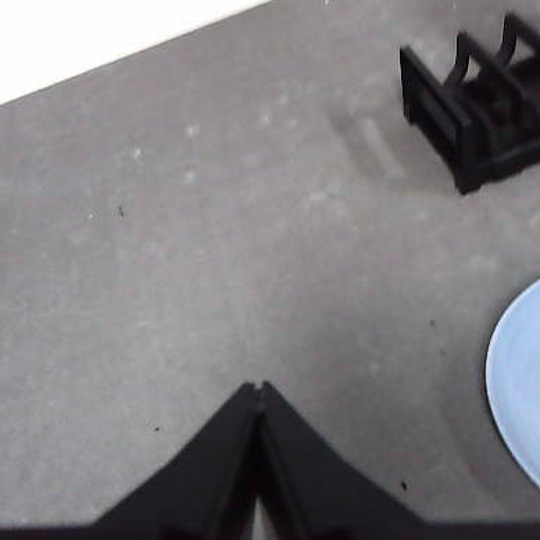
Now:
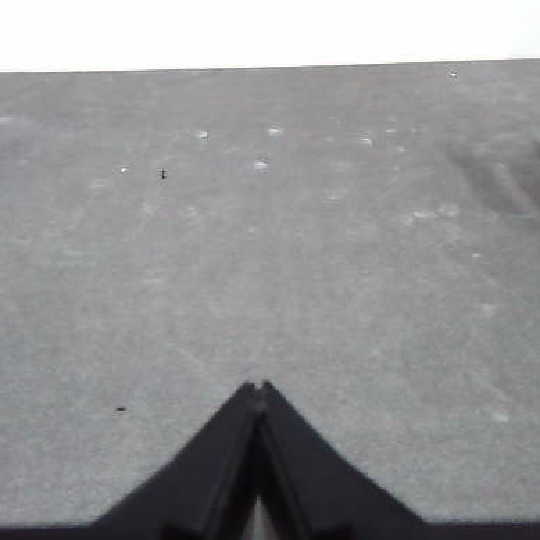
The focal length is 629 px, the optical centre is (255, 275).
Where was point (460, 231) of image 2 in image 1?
[343, 206]
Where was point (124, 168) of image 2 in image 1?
[91, 214]
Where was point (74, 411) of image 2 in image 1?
[131, 439]
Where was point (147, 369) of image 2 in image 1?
[163, 396]
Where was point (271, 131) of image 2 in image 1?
[189, 131]
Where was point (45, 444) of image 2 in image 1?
[122, 465]
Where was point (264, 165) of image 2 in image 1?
[193, 176]
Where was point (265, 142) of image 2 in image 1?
[188, 147]
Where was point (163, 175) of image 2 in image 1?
[121, 212]
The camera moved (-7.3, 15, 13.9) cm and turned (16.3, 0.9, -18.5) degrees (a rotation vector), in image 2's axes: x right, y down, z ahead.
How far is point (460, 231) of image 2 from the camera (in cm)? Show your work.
Match in image 1: (343, 206)
Lens distortion: small
Without the rotation = (343, 206) rotated by (-16.3, -0.9, 18.5) degrees = (323, 414)
Disparity in y = 414 - 231 = 183 px
Pixels from centre = 414 - 275 = 139 px
Depth = (focal length * move down - pixels from centre * move ahead) / disparity = (629 * 15 - 139 * 13.9) / 183 = (9435 - 1932.1) / 183 = 7502.9 / 183 = 41.0 cm
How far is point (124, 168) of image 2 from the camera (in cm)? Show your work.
Match in image 1: (91, 214)
Lens distortion: small
Without the rotation = (91, 214) rotated by (-16.3, -0.9, 18.5) degrees = (79, 340)
Disparity in y = 340 - 168 = 172 px
Pixels from centre = 340 - 275 = 65 px
Depth = (focal length * move down - pixels from centre * move ahead) / disparity = (629 * 15 - 65 * 13.9) / 172 = (9435 - 903.5) / 172 = 8531.5 / 172 = 49.6 cm
